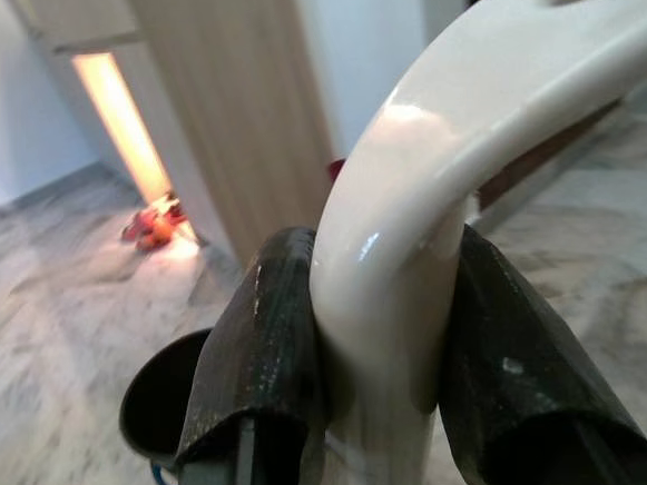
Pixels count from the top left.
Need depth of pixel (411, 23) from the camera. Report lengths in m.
0.973 m
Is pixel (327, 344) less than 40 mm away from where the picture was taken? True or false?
false
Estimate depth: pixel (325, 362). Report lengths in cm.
6.7 cm
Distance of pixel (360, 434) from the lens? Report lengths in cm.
7.5 cm
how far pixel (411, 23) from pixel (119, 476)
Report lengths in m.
1.178 m
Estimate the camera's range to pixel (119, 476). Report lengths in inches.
38.7 in
